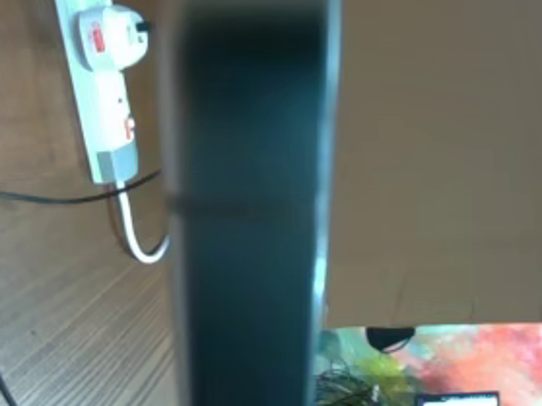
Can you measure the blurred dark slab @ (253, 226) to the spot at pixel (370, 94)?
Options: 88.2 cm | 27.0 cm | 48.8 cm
88.2 cm
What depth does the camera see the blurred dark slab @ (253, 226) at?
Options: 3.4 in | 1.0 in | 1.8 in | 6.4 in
1.8 in
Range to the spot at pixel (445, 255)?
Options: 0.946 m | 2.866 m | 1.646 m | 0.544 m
0.946 m
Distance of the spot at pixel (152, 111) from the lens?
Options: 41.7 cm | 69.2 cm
69.2 cm
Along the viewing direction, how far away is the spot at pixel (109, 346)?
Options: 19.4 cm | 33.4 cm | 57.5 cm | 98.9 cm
57.5 cm
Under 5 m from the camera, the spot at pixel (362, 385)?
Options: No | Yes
Yes
